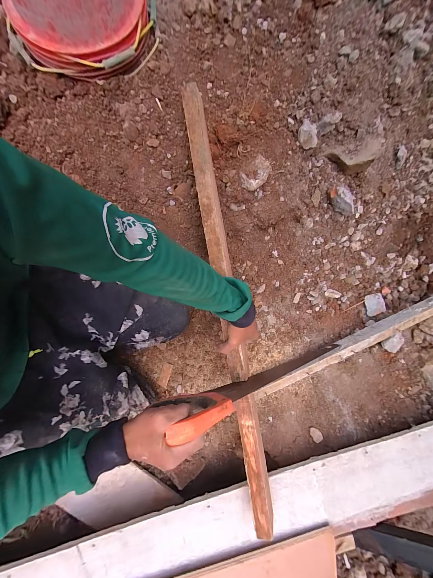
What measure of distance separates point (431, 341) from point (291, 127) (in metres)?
0.77

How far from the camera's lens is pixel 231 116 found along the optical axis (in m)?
0.54

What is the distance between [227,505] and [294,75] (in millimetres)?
1063

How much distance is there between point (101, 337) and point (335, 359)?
603mm

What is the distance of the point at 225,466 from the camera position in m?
0.65

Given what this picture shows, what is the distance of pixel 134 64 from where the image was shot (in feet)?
1.70

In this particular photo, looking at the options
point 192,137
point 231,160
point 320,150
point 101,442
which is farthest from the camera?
point 320,150

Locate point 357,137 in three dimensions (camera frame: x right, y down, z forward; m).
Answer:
(0.368, -0.395, 0.567)

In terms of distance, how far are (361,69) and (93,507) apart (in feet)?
4.28

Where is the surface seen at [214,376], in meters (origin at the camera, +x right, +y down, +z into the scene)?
(-0.006, 0.253, 0.629)

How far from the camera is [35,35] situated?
0.46m

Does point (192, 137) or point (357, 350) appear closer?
point (192, 137)

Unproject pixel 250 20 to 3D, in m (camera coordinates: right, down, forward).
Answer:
(0.085, -0.665, 0.540)

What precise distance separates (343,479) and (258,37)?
1.13m

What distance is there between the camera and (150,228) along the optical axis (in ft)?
0.91

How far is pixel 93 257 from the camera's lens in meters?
0.23

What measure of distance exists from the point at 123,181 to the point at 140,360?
19.35 inches

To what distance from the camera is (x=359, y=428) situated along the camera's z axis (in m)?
0.62

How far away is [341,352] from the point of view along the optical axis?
2.000 ft

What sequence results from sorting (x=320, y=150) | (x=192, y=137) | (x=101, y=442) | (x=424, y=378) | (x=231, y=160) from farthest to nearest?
(x=424, y=378), (x=320, y=150), (x=231, y=160), (x=192, y=137), (x=101, y=442)

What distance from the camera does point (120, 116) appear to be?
533mm

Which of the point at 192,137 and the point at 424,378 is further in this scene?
the point at 424,378
